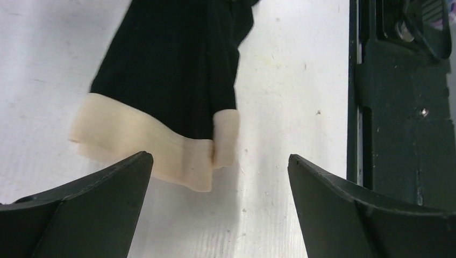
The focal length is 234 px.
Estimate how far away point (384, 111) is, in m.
0.267
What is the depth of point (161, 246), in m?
0.173
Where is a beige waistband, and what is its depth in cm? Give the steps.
Pixel: (161, 148)
Opposite edges: (70, 133), (236, 152)
Size in the image = √((236 - 70)² + (152 - 133)²) = 167 px
Actual size ≈ 11.6 cm
Depth = focal length · actual size / size in the image = 234 · 11.6 / 167 = 16.3 cm
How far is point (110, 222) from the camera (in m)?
0.099
